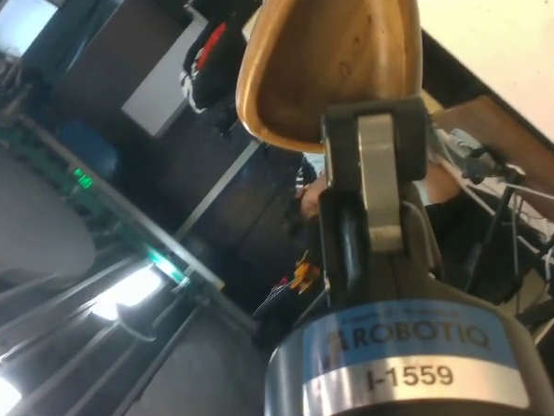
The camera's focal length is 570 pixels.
[request] What's the distance from my viewpoint to the spot at pixel (194, 302)?
[reply] approximately 4.76 m
[request] What's the distance from my viewpoint to the spot at pixel (52, 126)?
[reply] approximately 4.78 m
[request] What's the distance from my viewpoint to the spot at pixel (149, 120)?
[reply] approximately 5.06 m
